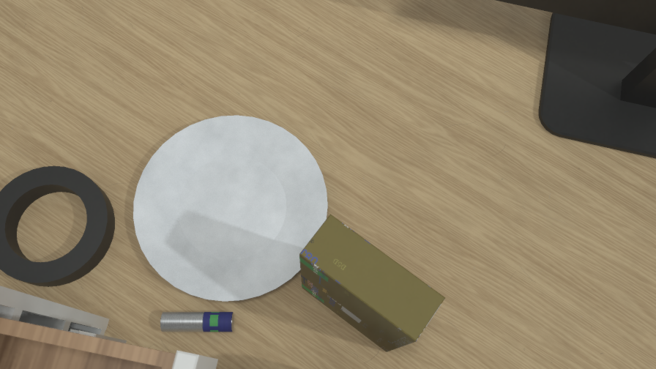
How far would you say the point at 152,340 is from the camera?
1.822 ft

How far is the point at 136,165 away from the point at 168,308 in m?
0.151

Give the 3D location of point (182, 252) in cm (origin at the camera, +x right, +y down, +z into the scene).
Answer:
(-14.0, 6.6, 57.3)

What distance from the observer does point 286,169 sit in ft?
1.978

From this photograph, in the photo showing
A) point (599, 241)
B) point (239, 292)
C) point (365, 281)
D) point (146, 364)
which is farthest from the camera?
point (599, 241)

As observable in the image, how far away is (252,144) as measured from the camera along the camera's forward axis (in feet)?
2.000

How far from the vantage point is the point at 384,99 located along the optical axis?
0.641 metres

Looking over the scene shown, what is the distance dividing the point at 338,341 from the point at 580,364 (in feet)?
0.754

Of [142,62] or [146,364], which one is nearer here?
[146,364]

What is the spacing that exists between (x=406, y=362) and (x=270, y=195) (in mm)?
208

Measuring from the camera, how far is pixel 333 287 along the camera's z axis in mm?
443

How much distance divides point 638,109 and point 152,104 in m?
0.518

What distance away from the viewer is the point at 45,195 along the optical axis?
596 mm

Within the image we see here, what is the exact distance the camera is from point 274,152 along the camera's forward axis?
60.7 centimetres

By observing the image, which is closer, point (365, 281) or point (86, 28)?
point (365, 281)

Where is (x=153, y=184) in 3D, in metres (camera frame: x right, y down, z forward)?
(-0.174, 0.000, 0.590)

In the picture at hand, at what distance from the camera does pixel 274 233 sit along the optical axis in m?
0.587

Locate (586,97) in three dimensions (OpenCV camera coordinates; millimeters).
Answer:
(277, -93, 638)

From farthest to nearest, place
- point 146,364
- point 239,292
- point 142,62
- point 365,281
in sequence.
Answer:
point 142,62 → point 239,292 → point 365,281 → point 146,364

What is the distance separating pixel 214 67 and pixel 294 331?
0.294m

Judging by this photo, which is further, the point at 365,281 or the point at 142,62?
the point at 142,62

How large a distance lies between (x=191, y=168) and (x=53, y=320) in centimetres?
20.0

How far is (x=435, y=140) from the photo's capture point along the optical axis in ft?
2.059
